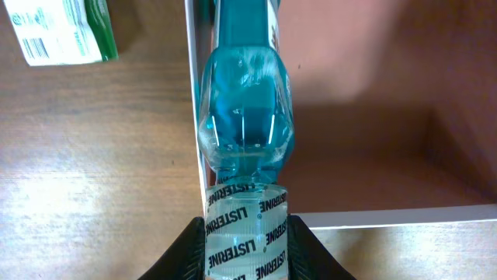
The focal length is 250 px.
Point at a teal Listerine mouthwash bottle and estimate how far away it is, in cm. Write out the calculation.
Position in the image: (245, 117)
Edges: (198, 140), (293, 140)
Size in the image = 293 - 198 = 95 px
True size ~ 3.3 cm
Distance = focal length * true size / size in the image = 250 * 3.3 / 95 = 8.7 cm
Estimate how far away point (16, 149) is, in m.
0.221
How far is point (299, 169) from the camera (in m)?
0.219
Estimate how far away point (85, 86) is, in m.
0.203
